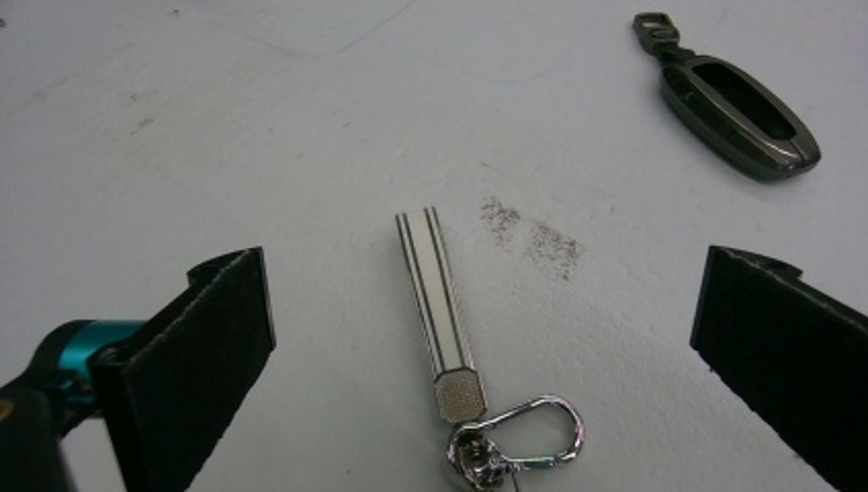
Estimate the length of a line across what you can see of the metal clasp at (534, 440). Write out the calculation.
Actual span ≈ 4.4 cm
Edges: (456, 469), (583, 422)
Apparent span = √((583 − 456)² + (469 − 422)²) = 135 px
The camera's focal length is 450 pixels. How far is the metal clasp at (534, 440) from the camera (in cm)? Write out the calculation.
Distance from the camera = focal length × actual span / apparent span = 450 × 4.4 / 135 = 14.7 cm
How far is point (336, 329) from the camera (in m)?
0.171
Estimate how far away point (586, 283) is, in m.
0.180
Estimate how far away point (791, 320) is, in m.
0.070
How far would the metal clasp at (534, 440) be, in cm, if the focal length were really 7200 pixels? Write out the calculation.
Distance from the camera = focal length × actual span / apparent span = 7200 × 4.4 / 135 = 234.7 cm
